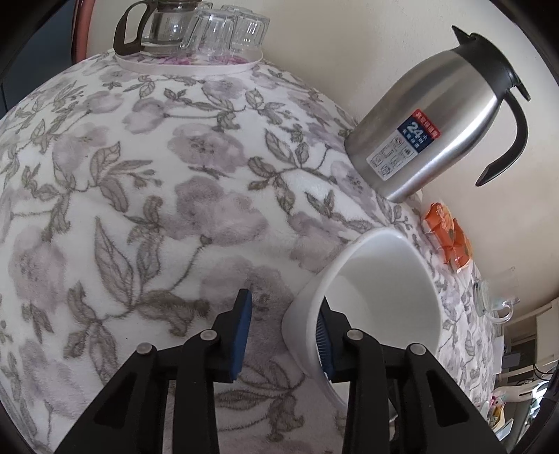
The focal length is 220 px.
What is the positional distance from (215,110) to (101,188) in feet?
0.474

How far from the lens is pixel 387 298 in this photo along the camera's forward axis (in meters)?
0.147

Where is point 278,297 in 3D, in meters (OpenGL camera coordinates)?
(0.000, -0.040, -0.144)

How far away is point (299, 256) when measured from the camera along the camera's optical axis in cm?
16.2

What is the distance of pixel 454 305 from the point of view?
0.779 ft

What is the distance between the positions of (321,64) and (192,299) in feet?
1.398

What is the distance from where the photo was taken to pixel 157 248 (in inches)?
4.73

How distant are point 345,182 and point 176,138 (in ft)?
0.594

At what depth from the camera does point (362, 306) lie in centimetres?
16.0

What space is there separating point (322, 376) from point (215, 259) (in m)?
0.095

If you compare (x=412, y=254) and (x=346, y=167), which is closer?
(x=412, y=254)

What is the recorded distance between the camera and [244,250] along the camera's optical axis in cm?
14.5

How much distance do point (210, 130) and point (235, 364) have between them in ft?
0.642

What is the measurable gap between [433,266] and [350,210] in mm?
163

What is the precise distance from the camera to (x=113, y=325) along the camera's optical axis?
0.092 metres

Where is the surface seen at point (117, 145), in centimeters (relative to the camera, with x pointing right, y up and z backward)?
(-14.0, 8.2, -13.4)

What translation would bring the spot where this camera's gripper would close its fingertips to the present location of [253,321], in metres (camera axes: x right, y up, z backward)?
(-0.016, -0.018, -0.001)

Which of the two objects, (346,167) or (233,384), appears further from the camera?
(346,167)

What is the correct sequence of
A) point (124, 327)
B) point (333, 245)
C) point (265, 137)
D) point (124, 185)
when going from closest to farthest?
point (124, 327) < point (124, 185) < point (333, 245) < point (265, 137)

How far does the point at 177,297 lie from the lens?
0.117 metres

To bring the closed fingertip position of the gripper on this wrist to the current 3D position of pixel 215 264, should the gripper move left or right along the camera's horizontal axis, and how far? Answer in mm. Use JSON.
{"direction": "left", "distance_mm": 40}

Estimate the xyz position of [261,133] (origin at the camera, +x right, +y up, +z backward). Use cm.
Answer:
(-1.8, 11.2, -20.5)

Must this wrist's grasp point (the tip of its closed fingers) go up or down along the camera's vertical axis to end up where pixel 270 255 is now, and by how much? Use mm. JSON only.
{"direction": "up", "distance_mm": 24}

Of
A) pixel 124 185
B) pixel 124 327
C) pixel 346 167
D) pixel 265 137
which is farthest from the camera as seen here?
pixel 346 167

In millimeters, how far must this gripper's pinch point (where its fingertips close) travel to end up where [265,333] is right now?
27

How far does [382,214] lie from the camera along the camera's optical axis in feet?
0.766

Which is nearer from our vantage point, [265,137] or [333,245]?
[333,245]
